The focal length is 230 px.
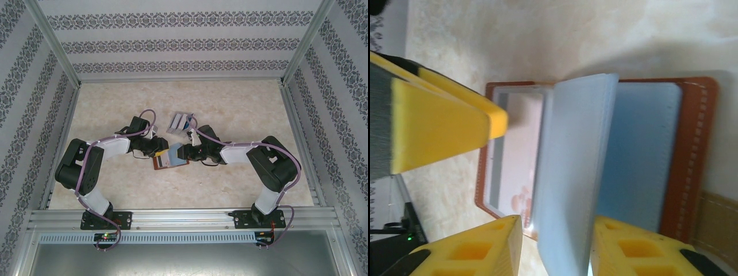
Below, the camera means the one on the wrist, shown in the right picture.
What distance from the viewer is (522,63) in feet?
0.551

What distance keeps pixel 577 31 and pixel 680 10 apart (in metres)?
0.055

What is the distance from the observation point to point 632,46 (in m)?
0.104

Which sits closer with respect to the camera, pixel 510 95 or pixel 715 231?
pixel 715 231

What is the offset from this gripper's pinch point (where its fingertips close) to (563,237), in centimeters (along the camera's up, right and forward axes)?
(-0.7, 0.3, 0.5)

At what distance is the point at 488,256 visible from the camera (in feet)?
0.201

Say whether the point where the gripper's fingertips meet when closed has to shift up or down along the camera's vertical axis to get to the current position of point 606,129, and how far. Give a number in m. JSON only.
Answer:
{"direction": "up", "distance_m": 0.039}

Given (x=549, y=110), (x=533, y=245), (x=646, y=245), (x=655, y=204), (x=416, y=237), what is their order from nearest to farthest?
1. (x=646, y=245)
2. (x=655, y=204)
3. (x=549, y=110)
4. (x=533, y=245)
5. (x=416, y=237)

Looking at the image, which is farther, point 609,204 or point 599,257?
point 609,204

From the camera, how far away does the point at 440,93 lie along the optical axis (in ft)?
0.308

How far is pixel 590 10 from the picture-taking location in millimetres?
122

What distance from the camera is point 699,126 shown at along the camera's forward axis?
79mm

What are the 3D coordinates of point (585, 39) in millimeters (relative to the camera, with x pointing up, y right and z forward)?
(56, 18, 124)

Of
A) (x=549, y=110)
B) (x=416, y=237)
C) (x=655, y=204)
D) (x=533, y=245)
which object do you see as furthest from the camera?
(x=416, y=237)

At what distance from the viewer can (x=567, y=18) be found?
0.440ft

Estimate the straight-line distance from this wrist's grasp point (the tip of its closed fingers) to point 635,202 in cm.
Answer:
3.6

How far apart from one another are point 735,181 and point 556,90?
8.9cm

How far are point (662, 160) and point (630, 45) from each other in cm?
5.5

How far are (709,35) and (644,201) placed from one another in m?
0.068

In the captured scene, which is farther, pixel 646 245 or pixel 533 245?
pixel 533 245

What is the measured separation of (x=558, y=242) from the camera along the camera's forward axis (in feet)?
0.337

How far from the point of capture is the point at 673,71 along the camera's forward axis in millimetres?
92

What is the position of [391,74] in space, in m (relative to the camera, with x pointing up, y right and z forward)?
(0.024, -0.059, 0.081)

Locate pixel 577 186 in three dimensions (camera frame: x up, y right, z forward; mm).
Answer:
(-18, 9, 88)

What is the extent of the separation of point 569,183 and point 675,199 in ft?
0.133

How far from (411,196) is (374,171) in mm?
416

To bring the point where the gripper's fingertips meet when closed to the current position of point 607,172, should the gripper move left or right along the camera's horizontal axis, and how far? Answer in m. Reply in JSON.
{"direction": "right", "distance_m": 0.025}
